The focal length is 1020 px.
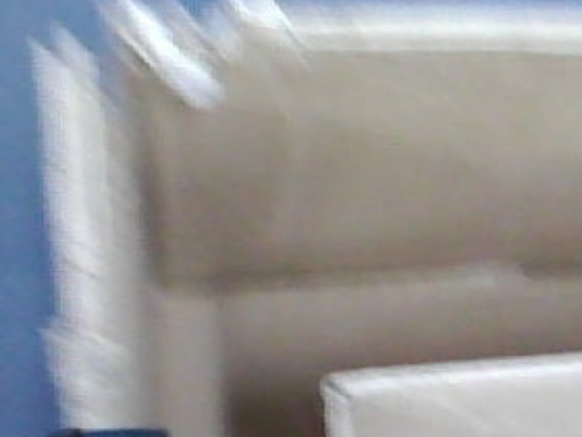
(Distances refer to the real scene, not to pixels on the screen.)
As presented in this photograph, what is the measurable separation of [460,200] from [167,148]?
0.11 metres

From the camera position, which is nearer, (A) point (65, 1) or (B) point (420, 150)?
(B) point (420, 150)

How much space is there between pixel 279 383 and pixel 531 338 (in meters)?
0.11

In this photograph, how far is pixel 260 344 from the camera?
41.7 centimetres

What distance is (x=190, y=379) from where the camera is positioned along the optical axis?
407 millimetres

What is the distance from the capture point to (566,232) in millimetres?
407

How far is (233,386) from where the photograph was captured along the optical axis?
16.10 inches

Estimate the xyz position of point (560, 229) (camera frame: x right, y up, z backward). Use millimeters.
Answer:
(108, -5, -404)

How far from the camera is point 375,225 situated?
1.267ft

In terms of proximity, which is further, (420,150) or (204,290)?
(204,290)

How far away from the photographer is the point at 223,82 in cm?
28.5

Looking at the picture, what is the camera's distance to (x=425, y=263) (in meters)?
0.42

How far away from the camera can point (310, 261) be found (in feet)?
1.34

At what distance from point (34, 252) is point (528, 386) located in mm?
235

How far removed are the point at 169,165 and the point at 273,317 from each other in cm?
11.0

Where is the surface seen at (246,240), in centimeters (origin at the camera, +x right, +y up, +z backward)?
(-1.7, -0.8, -39.2)

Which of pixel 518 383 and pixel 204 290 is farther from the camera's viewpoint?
pixel 204 290
